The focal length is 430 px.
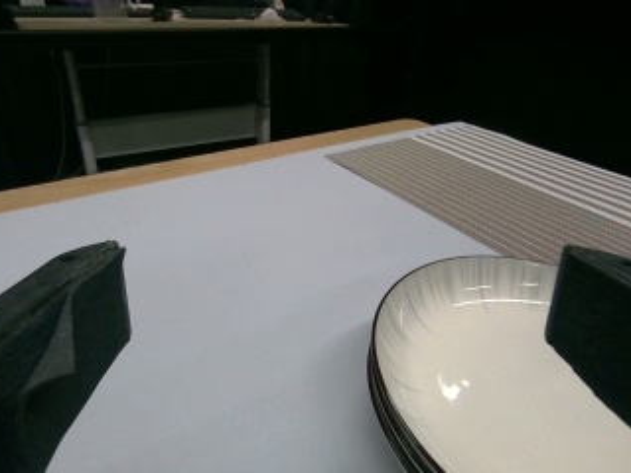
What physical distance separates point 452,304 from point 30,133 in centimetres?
167.3

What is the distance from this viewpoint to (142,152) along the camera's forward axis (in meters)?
1.662

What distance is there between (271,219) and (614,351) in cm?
33.2

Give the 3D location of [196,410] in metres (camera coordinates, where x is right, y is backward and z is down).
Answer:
(-0.061, -0.215, 0.089)

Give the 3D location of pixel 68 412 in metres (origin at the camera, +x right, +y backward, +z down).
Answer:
(-0.041, -0.068, 0.029)

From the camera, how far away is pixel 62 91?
1431 mm

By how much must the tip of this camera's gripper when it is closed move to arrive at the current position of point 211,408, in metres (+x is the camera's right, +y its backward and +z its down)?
(-0.057, -0.104, 0.081)

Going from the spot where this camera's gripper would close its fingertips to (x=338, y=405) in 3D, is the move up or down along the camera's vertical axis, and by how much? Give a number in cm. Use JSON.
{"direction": "down", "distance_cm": 8.2}

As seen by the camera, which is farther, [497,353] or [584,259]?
[497,353]

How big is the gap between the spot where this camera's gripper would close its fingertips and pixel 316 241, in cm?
25.2

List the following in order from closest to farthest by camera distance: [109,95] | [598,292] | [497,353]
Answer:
[598,292], [497,353], [109,95]

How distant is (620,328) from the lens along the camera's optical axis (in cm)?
7.3

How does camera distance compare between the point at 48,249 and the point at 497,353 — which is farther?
the point at 48,249

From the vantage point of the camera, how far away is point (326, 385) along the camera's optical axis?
9.37 inches

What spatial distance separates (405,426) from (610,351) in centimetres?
11.5

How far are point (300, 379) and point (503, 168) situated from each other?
41.3cm

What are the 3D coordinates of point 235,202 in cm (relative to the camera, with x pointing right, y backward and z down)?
(-7.9, -41.8, -3.4)

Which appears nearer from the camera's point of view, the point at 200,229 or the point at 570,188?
the point at 200,229

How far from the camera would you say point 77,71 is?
1402mm

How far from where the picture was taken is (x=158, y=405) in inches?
8.49

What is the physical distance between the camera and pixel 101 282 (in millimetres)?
76

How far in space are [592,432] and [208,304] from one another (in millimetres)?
227

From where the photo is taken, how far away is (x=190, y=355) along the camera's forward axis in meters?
0.246

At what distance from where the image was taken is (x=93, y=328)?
74 mm

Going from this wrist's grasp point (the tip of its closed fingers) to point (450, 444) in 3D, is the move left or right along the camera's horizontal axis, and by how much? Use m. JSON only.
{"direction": "right", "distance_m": 0.059}

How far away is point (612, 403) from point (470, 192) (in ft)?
1.367

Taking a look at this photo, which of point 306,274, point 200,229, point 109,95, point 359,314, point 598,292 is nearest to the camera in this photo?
point 598,292
